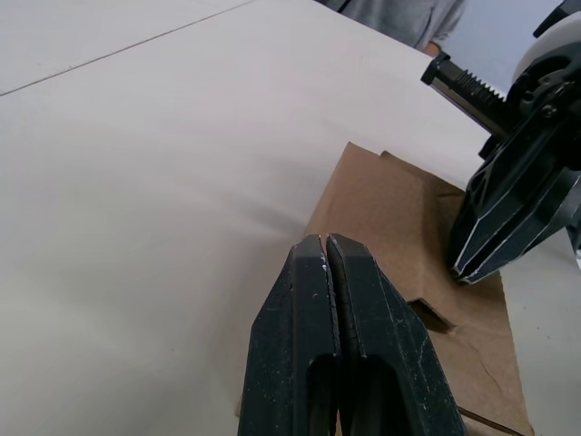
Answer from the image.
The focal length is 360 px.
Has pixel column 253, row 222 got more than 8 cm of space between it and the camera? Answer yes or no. yes
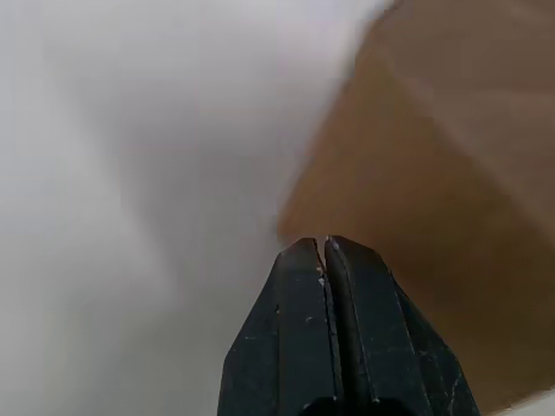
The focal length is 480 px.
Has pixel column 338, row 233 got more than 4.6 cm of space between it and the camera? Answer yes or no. yes
